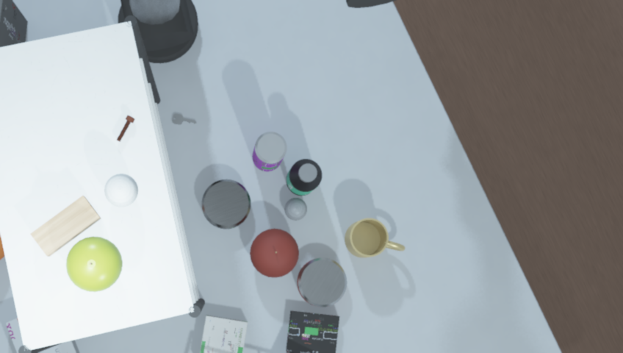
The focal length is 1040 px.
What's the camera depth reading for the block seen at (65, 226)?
1.22 meters.
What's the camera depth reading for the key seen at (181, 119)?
1.83 meters.
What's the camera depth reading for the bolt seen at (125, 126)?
1.26 meters.
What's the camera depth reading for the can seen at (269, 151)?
1.71 meters.
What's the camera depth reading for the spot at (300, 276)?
1.79 meters.
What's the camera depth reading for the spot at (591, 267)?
2.76 meters.
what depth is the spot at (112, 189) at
1.22 meters.
